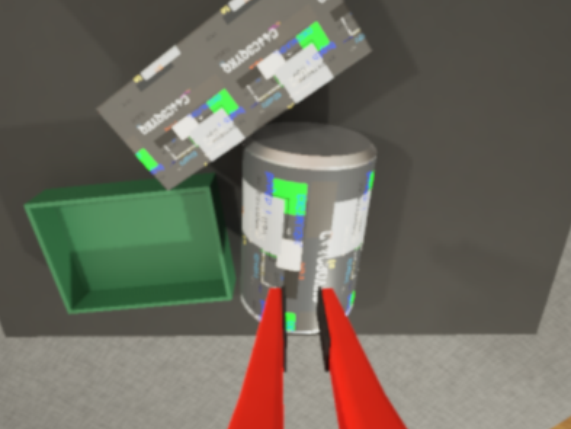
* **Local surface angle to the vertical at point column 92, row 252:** 90 degrees
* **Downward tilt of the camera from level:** 62 degrees
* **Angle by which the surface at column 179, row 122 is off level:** 0 degrees
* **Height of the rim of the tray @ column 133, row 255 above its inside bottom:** 2.2 centimetres
